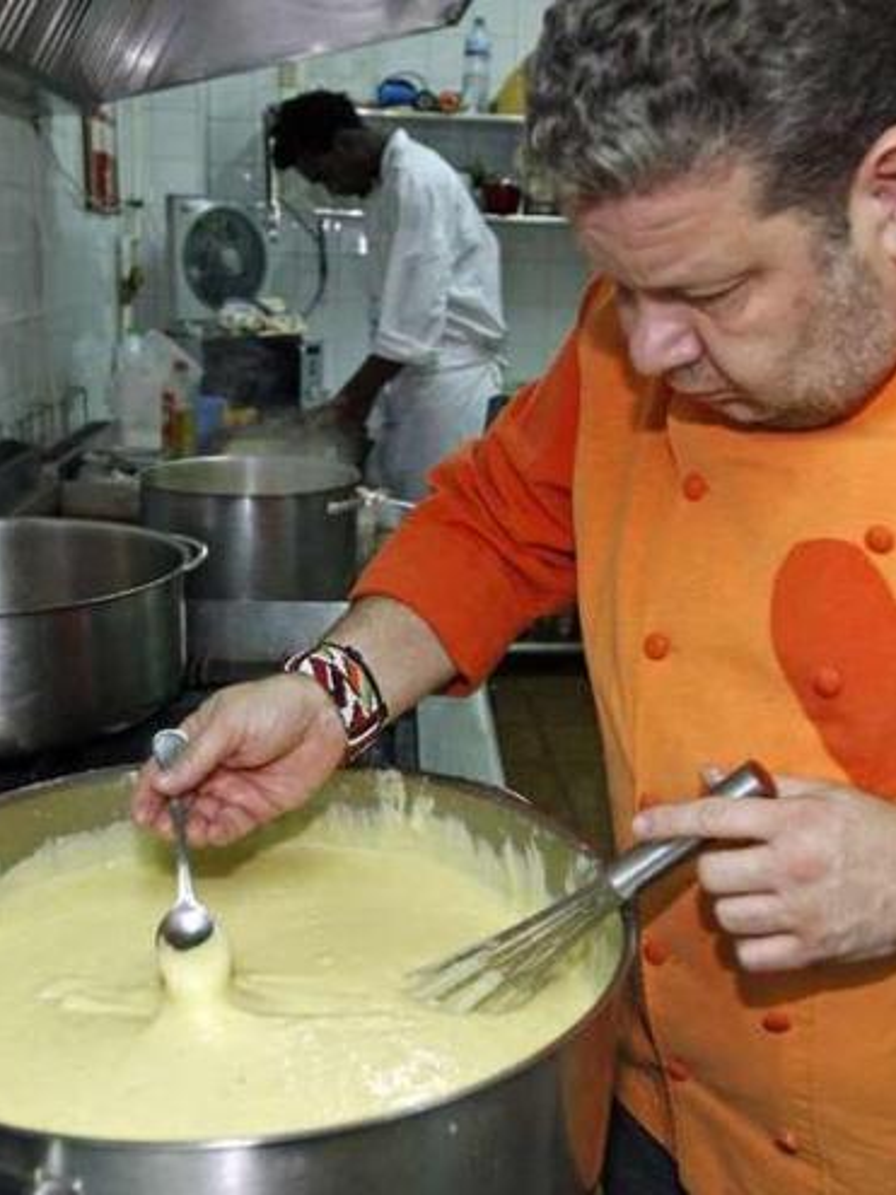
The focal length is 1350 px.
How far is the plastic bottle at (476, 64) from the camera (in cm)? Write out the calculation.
Edges: (477, 16), (475, 113)
Real size ≈ 33.6 cm
Size in pixels = √((477 − 475)² + (113 − 16)²) = 97 px
Depth = focal length × real size / size in pixels = 1350 × 33.6 / 97 = 467.6 cm
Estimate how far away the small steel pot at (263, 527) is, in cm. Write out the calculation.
Edges: (138, 520), (358, 520)
Real size ≈ 30.9 cm
Size in pixels = 358 − 138 = 220 px
Depth = focal length × real size / size in pixels = 1350 × 30.9 / 220 = 189.6 cm
